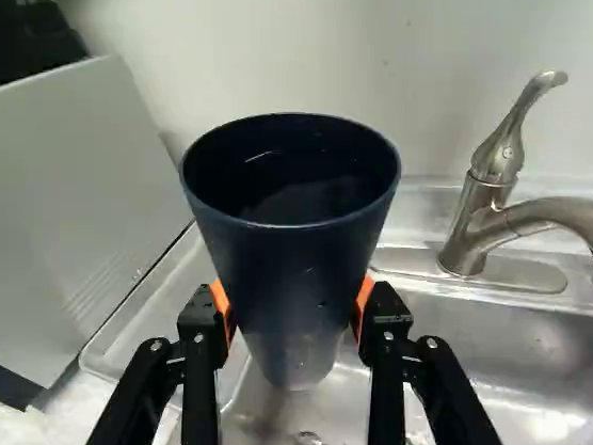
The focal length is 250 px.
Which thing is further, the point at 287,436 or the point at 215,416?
the point at 287,436

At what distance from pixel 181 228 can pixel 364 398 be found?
45.9 cm

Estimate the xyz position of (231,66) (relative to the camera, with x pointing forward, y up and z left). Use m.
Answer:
(0.383, 0.235, 0.098)

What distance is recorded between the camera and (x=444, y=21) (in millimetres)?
299

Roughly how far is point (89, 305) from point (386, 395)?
0.40 metres

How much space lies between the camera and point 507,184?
0.28m

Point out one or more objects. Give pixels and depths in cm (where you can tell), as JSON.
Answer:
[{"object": "tray", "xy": [159, 311], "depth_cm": 39.5}, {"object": "spoon", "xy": [311, 444], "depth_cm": 40.4}, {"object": "microwave", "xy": [59, 215], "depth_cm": 29.5}, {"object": "dark blue tapered cup", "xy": [292, 263]}]

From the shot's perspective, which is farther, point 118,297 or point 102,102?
point 118,297

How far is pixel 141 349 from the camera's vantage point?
0.11 m

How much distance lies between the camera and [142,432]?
9.3cm

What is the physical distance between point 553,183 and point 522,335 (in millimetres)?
224

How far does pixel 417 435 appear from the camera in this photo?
0.40 metres

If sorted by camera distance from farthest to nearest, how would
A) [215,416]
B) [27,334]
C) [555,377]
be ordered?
[555,377]
[27,334]
[215,416]

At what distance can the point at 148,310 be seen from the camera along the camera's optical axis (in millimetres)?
399

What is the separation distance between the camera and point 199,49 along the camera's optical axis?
37.8 centimetres

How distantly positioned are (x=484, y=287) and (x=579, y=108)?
25.6 cm

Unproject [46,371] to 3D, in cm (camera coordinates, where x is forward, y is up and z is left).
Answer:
(29.0, -18.1, 30.3)

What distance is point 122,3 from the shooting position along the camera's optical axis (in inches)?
14.14
